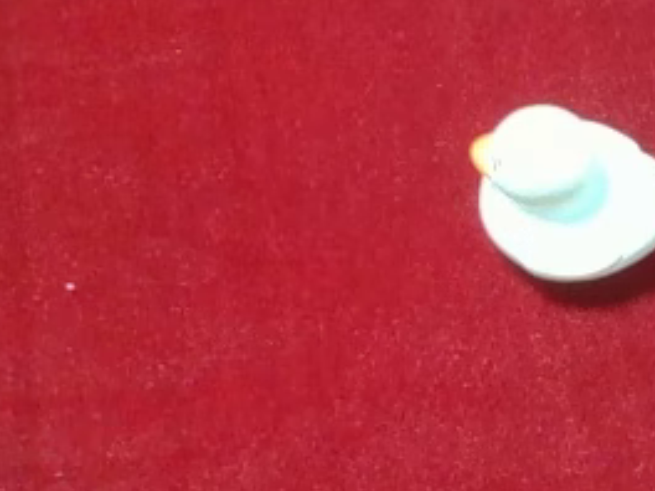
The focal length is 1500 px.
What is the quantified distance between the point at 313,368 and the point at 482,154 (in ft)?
0.24

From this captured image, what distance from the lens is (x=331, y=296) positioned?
41.5 centimetres

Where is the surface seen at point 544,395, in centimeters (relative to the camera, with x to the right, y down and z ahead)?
(5.7, 3.9, 39.5)

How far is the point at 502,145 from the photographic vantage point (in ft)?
1.30

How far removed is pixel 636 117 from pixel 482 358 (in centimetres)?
8.9

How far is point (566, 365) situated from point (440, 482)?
0.05 m

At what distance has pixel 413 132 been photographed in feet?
1.45

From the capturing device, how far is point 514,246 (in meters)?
0.40

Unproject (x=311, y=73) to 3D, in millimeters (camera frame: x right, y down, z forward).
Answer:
(-5, -52, 455)

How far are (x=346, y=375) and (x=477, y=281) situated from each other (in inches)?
1.79

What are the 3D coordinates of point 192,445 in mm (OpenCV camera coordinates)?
(-35, 51, 394)

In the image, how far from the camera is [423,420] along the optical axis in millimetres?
393

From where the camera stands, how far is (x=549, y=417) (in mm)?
391

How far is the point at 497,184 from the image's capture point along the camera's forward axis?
39.5cm

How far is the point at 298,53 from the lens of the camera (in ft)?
1.51

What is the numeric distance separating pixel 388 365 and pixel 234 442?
0.04 m

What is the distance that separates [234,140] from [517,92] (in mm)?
85

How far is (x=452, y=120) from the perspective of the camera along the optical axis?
0.44m
